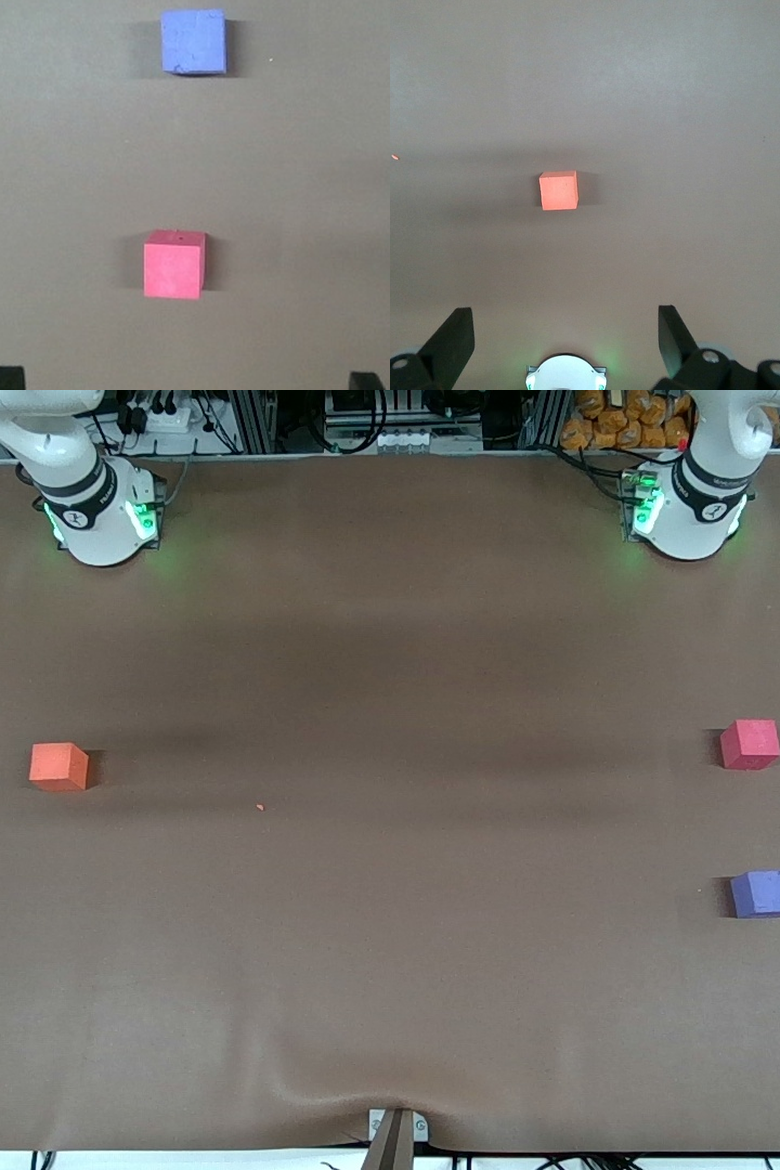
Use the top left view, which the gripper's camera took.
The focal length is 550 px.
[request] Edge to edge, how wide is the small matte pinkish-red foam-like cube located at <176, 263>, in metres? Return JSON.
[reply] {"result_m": 0.066}
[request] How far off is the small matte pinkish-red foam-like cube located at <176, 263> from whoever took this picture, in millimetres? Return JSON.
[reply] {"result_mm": 581}
